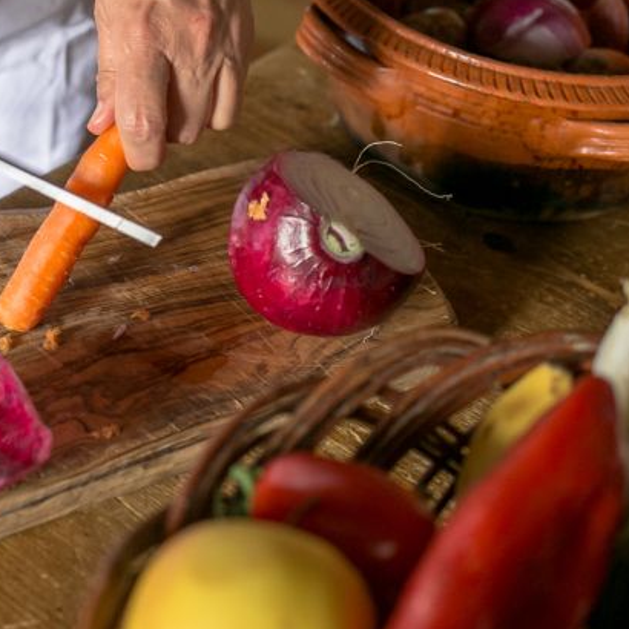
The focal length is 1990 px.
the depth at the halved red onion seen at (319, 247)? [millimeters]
1015 mm
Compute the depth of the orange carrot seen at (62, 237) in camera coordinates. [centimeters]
104.0 cm
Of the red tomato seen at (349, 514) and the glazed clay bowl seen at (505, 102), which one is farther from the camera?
the glazed clay bowl
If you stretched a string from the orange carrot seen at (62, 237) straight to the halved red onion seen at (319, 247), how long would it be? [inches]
5.3 in
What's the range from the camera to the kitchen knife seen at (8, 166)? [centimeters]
106.4 cm
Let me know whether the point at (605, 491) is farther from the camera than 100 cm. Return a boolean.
false
